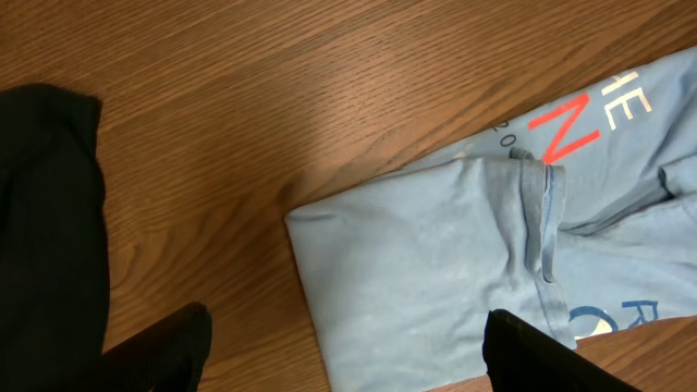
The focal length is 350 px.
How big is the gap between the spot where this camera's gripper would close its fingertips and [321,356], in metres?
0.247

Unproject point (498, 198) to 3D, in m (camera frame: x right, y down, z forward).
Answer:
(0.129, 0.002, 0.304)

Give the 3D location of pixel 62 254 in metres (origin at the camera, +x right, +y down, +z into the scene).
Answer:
(-0.222, 0.045, 0.271)

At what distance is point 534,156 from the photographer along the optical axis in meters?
0.301

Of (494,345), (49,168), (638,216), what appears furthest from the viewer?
(638,216)

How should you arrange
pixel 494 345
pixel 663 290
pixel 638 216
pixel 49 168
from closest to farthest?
pixel 494 345 → pixel 49 168 → pixel 638 216 → pixel 663 290

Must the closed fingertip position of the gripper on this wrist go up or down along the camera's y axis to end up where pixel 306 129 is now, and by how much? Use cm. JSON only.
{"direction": "up", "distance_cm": 8.8}

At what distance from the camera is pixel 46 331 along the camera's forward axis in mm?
278

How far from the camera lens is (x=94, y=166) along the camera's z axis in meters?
0.270

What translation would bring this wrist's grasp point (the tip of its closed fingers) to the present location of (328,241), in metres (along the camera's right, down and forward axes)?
(-0.016, 0.004, 0.204)

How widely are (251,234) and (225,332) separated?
0.090 meters

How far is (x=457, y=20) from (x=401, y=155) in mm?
116

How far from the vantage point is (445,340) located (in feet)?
1.049

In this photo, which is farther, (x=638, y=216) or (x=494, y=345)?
(x=638, y=216)

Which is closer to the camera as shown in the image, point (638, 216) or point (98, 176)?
point (98, 176)

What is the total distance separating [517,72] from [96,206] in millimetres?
355

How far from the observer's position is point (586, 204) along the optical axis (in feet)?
1.020

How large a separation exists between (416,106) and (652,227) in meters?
0.225

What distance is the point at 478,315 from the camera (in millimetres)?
318

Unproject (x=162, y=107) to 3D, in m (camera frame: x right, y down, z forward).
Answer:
(-0.145, -0.069, 0.273)

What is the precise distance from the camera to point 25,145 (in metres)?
0.258

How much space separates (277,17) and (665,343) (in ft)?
1.530

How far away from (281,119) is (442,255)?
178 millimetres

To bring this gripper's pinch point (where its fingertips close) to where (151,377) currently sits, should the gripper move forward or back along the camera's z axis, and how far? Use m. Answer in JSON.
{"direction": "back", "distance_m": 0.027}

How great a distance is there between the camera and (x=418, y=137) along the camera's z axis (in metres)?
0.293

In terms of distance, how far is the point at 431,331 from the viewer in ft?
1.043

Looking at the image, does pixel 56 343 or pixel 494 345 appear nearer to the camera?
pixel 494 345
